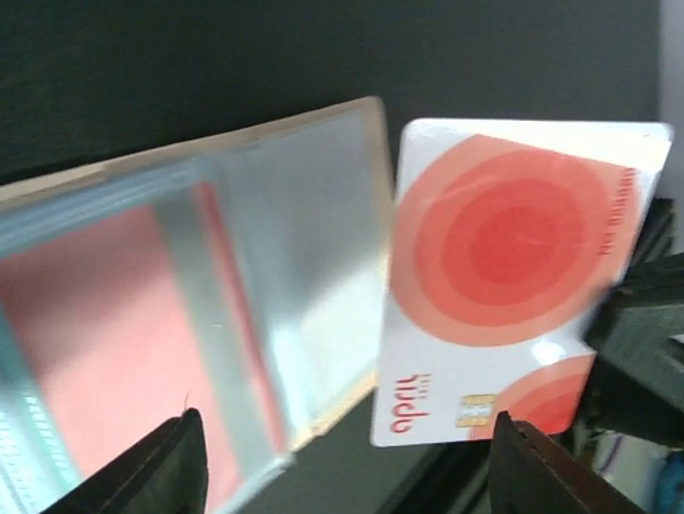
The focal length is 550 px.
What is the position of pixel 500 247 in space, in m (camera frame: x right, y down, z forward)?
(0.033, -0.002, 0.113)

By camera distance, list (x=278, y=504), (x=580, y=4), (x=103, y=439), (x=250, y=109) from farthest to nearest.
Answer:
(x=580, y=4) → (x=278, y=504) → (x=250, y=109) → (x=103, y=439)

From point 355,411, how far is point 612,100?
0.332 metres

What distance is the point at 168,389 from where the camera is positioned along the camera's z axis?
136 millimetres

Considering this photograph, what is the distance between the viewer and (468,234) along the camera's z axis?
0.365 ft

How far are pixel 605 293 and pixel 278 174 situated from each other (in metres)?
0.093

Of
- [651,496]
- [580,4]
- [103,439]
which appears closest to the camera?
[103,439]

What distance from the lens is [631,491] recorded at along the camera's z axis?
1.948 feet

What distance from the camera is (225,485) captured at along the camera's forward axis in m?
0.153

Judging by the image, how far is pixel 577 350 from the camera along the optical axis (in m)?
0.130

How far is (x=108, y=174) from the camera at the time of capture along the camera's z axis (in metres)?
0.125

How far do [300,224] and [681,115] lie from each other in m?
0.567

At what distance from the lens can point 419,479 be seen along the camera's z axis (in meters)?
0.249

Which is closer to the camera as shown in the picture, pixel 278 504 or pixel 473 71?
pixel 278 504

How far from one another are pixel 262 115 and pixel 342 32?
46mm

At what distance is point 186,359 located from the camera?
140 millimetres

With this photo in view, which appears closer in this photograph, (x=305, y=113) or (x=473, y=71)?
(x=305, y=113)

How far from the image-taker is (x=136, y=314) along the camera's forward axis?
0.421 ft

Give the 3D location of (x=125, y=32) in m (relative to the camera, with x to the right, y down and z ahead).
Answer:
(-0.050, -0.052, 0.126)

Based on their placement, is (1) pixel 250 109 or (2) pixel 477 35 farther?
(2) pixel 477 35

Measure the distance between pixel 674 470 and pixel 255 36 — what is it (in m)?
0.800

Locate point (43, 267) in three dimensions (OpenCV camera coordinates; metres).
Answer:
(-0.062, 0.002, 0.113)

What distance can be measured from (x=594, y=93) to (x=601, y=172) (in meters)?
0.306
